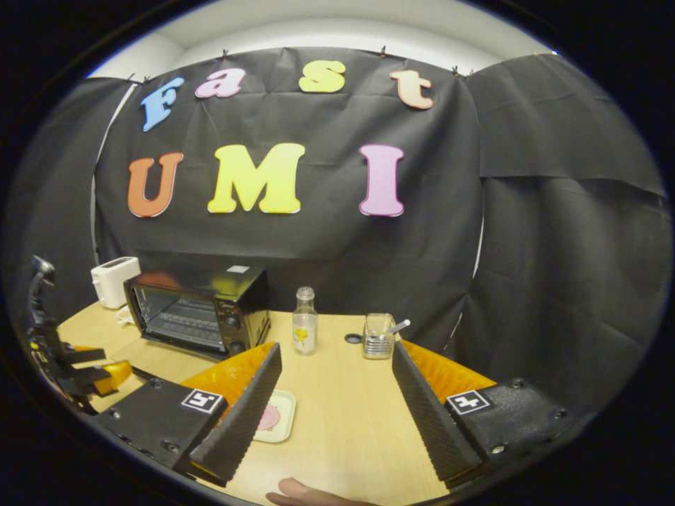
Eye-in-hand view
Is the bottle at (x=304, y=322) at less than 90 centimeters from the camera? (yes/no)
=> Yes
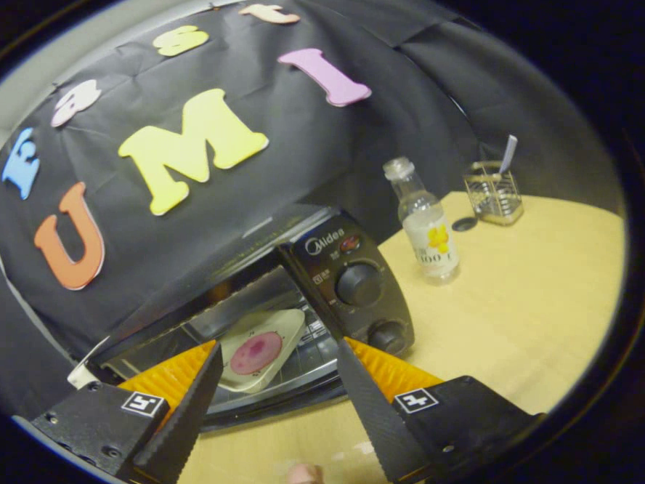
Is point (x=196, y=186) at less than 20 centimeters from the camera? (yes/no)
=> No
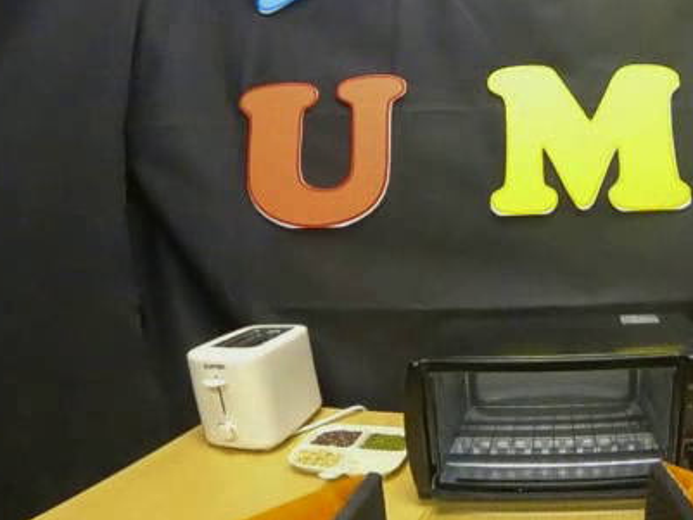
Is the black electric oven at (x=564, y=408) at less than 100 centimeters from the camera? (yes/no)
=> Yes
